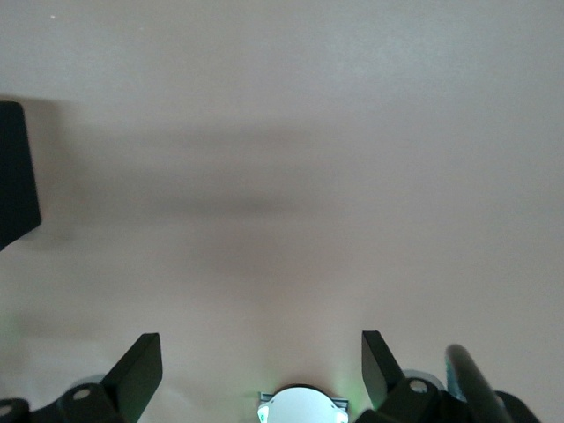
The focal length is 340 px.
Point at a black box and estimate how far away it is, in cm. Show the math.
Pixel: (16, 176)
Edges: (20, 105), (20, 237)
Span in pixels = 237 − 105 = 132 px
Real span ≈ 22.4 cm
Distance from the camera = focal length × real span / span in pixels = 340 × 22.4 / 132 = 57.7 cm
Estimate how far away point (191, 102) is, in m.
0.53
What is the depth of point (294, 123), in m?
0.53
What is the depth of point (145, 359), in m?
0.13
